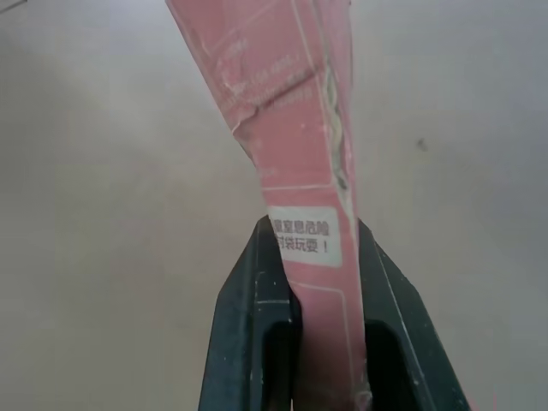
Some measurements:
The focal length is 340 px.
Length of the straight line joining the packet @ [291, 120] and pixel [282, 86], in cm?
0.6 centimeters.
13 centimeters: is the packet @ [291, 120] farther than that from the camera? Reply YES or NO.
NO.
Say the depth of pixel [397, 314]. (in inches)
2.4 inches.
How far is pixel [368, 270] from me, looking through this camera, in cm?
6.9 centimeters.
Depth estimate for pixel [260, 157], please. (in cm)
6.2 centimeters.
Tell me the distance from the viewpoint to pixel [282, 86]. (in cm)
5.8 centimeters.
